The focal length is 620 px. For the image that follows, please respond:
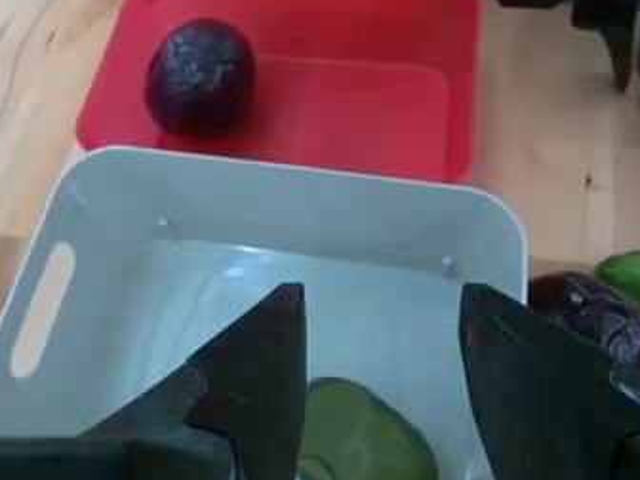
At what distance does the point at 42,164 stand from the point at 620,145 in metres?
0.330

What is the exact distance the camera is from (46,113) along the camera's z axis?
0.375 metres

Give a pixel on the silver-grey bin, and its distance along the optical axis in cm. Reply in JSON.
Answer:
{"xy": [90, 269], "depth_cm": 28.6}

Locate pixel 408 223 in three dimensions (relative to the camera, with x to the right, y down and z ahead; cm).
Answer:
(3.9, -0.7, 27.3)

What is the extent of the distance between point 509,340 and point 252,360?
0.114 feet

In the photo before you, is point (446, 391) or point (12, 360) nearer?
point (12, 360)

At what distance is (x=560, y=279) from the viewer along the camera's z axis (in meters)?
0.264

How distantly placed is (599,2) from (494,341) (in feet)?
0.875

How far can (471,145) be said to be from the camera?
0.292m

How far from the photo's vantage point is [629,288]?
293 millimetres

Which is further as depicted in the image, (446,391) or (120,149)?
(446,391)

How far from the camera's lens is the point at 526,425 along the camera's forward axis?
0.080 metres

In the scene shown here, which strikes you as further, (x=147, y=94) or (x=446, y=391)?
(x=147, y=94)

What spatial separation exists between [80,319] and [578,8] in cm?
28.2

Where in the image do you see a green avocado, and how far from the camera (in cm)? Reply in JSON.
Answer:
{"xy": [368, 456], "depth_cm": 23.7}

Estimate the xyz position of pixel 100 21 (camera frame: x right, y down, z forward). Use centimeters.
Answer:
(-14.6, -14.5, 40.2)

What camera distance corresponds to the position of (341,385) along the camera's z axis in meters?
0.255

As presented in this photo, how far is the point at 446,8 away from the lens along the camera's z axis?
32.2 centimetres

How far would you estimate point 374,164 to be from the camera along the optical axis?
343mm
